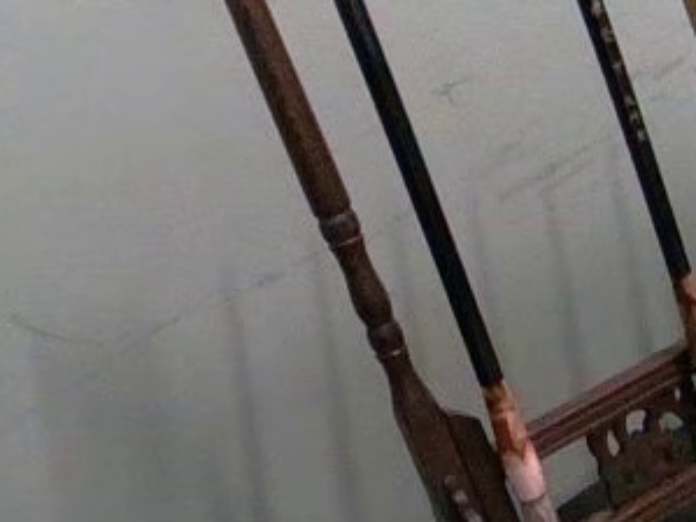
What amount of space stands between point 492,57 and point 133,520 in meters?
0.253

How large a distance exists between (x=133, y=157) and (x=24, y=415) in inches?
4.41

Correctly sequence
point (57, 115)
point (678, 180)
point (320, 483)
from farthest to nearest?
point (678, 180) → point (320, 483) → point (57, 115)

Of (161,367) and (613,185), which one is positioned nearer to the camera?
(161,367)

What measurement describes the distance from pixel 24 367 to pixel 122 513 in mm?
74

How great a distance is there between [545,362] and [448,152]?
106 millimetres

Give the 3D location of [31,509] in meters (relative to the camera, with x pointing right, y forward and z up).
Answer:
(-0.128, 0.365, -0.100)

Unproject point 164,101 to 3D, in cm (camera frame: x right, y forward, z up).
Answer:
(-7.4, 36.9, 6.4)

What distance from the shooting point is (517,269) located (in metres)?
0.416

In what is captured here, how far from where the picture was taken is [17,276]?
0.356 metres

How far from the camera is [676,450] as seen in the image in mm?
282

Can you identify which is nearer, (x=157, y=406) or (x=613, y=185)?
(x=157, y=406)

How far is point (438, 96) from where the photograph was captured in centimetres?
40.4

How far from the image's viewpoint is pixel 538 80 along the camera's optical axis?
16.57 inches

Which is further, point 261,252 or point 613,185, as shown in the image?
point 613,185

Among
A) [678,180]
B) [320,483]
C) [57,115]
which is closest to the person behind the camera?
[57,115]

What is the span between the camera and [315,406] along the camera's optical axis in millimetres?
397

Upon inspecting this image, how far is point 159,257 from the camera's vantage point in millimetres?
373

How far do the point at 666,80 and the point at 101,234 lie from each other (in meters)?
0.273

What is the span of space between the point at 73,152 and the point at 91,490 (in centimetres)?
13.7

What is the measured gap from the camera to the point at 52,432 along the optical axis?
14.38 inches

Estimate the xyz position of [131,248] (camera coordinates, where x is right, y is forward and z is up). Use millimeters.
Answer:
(-88, 369, 5)

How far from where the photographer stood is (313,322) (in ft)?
1.298
